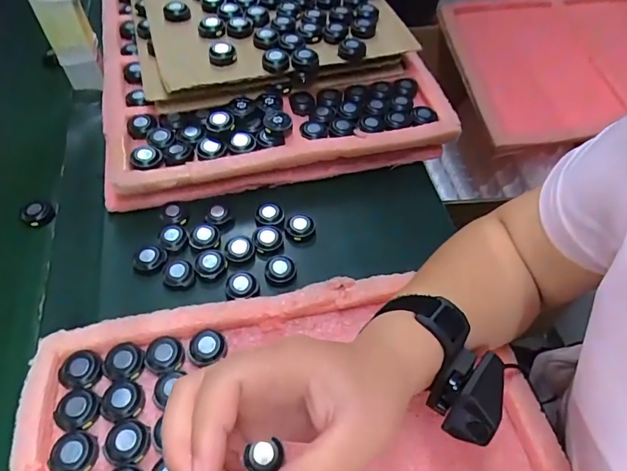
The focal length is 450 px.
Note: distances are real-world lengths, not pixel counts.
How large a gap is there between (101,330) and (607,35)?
106.0 centimetres

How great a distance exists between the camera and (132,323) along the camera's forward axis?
0.369 m

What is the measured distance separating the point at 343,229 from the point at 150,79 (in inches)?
10.60

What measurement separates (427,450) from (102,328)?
0.271m

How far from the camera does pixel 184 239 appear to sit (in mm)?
446

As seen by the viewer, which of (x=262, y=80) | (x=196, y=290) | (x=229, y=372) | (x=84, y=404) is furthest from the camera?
(x=262, y=80)

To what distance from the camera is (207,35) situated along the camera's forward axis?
522mm

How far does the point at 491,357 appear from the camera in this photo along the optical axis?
316 mm

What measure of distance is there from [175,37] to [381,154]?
28.1 cm

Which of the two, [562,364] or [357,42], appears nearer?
[562,364]

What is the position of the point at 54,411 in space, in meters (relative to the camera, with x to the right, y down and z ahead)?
(-0.193, 0.131, 0.336)

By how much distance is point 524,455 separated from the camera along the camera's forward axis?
33.6 centimetres

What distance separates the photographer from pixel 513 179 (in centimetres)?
91.1

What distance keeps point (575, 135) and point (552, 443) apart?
0.528m

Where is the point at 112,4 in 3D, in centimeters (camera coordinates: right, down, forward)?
(-28.5, -32.6, 63.6)

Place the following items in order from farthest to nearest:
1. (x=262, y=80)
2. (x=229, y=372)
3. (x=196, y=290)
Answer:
(x=262, y=80)
(x=196, y=290)
(x=229, y=372)

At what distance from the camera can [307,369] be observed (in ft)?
0.676

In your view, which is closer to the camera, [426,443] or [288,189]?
[426,443]

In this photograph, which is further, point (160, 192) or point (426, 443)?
point (160, 192)

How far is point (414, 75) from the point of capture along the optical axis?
55.3 cm

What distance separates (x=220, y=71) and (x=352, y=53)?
0.149m

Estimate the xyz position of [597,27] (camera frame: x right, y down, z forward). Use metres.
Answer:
(0.567, -0.415, 0.896)

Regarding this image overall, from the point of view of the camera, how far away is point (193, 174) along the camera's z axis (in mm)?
450
